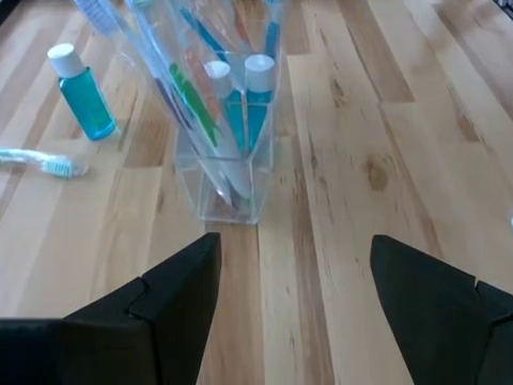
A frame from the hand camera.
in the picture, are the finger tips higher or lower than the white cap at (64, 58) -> Lower.
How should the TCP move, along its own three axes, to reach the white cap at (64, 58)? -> 0.181 meters left, 0.065 meters up, 0.213 meters forward.
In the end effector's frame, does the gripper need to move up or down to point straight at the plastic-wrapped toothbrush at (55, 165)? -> Down.
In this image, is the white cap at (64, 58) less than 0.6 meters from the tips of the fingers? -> Yes.
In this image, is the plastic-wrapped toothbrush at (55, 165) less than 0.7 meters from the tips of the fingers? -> Yes.
